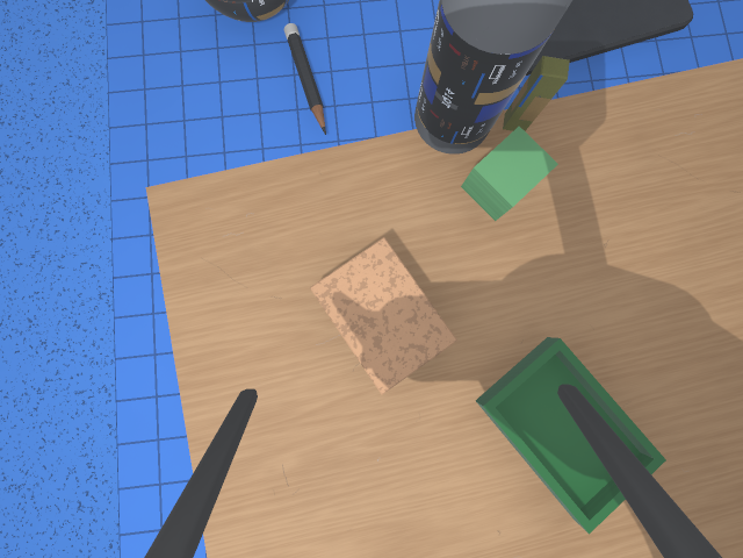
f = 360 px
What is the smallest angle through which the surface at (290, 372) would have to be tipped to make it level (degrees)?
About 0 degrees.
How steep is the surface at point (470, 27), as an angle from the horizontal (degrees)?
About 90 degrees.
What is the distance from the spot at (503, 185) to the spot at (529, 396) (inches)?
About 5 inches.
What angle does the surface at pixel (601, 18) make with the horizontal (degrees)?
About 0 degrees.
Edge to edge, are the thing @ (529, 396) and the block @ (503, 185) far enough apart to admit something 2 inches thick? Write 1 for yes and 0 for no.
1
